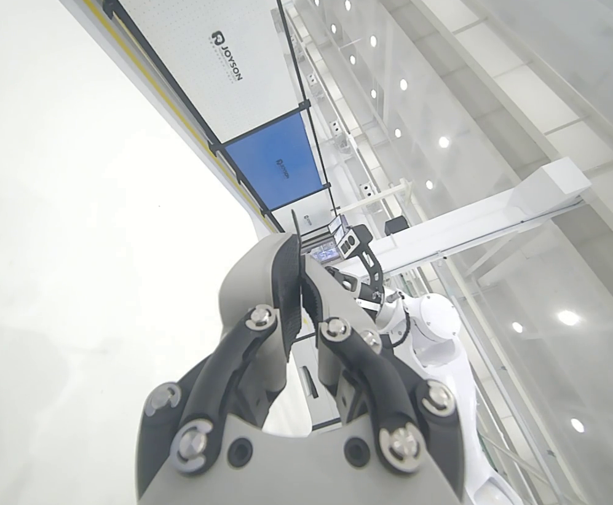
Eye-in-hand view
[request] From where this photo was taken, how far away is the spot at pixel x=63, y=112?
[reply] I'd say 23.6 centimeters.
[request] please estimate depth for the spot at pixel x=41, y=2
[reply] Close to 25.1 centimeters.
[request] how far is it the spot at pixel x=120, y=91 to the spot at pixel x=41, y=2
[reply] ~9.8 centimeters
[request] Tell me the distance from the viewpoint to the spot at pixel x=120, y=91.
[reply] It's about 33.8 centimeters away.
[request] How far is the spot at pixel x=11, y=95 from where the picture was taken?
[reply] Roughly 19.2 centimeters from the viewpoint.
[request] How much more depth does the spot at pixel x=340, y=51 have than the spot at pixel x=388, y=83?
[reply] I'd say 81.6 centimeters.
